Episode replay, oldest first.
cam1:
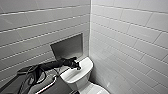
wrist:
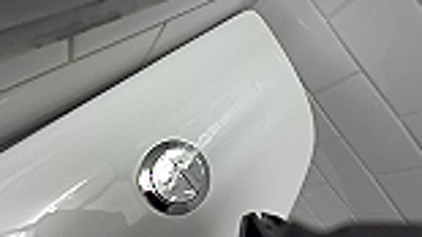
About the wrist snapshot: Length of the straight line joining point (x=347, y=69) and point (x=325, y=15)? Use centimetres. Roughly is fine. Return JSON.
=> {"result_cm": 7}
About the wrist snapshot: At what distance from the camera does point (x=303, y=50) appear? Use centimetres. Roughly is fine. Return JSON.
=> {"result_cm": 34}
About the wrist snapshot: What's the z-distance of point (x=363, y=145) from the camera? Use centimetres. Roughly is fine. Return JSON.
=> {"result_cm": 35}
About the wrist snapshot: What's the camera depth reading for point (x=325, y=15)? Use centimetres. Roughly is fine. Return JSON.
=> {"result_cm": 30}
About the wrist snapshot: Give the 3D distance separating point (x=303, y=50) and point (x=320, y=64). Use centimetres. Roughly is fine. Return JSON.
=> {"result_cm": 3}
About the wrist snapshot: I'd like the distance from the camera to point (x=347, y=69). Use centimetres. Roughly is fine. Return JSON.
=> {"result_cm": 31}
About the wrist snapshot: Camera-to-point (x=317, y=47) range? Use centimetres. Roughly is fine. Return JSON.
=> {"result_cm": 33}
